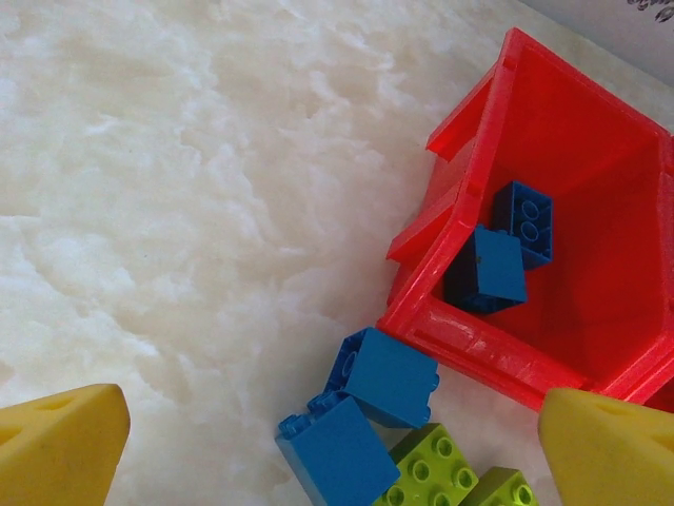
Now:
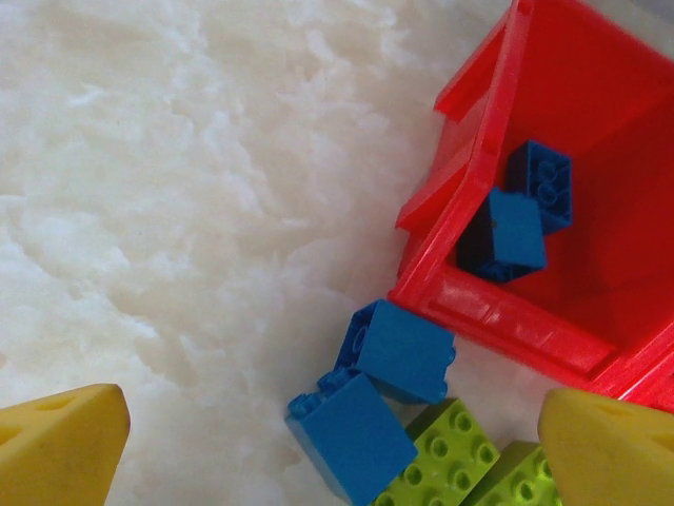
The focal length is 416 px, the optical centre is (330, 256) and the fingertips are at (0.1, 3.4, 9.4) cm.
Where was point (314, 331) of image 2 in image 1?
[306, 354]
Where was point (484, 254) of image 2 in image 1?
[469, 287]
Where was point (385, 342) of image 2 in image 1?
[373, 367]
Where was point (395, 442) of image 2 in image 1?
[379, 464]
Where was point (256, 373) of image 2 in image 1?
[249, 394]
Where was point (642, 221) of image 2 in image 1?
[616, 262]
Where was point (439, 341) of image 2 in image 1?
[424, 368]
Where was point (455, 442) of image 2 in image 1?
[436, 465]
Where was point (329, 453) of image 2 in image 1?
[316, 472]
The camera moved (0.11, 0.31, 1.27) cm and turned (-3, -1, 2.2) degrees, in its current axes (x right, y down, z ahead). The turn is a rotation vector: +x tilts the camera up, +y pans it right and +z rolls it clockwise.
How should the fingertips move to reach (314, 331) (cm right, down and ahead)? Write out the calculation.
In image 1: (306, 354)
Lens distortion: small
Corrected for the turn = (306, 354) rotated by (3, 1, -2.2) degrees = (317, 332)
Shift in x = 317 − 314 = 3 px, too small to triangulate
Depth by eye ≈ 19.6 cm
Right of the camera = (x − centre x) × depth ÷ focal length = (314 − 330) × 19.6 ÷ 416 = -0.8 cm
Down from the camera = (y − centre y) × depth ÷ focal length = (331 − 256) × 19.6 ÷ 416 = 3.5 cm
From the fingertips = (right, down, depth) − fingertips = (-0.8, 3.5, 19.6) − (0.1, 3.4, 9.4) = (-0.9, 0.1, 10.2) cm
Between the fingers? no
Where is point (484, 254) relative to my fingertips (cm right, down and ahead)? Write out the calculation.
In image 1: (469, 287)
Lens distortion: small
Corrected for the turn = (469, 287) rotated by (3, 1, -2.2) degrees = (477, 260)
Shift in x = 477 − 484 = -7 px, too small to triangulate
Depth by eye ≈ 20.7 cm
Right of the camera = (x − centre x) × depth ÷ focal length = (484 − 330) × 20.7 ÷ 416 = 7.7 cm
Down from the camera = (y − centre y) × depth ÷ focal length = (254 − 256) × 20.7 ÷ 416 = -0.1 cm
From the fingertips = (right, down, depth) − fingertips = (7.7, -0.1, 20.7) − (0.1, 3.4, 9.4) = (7.6, -3.5, 11.3) cm
Between the fingers? no
